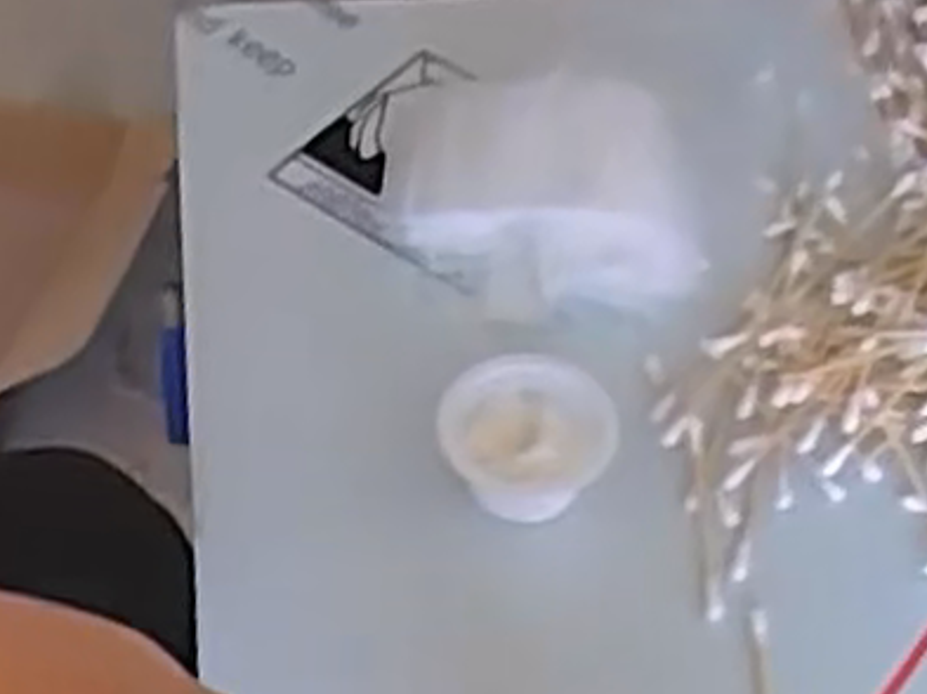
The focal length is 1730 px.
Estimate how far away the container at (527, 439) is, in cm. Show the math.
Opposite edges: (436, 438), (620, 438)
Physical size ≈ 5.8 cm
Size in the image = 620 − 436 = 184 px
Distance = focal length × physical size / size in the image = 1730 × 5.8 / 184 = 54.5 cm
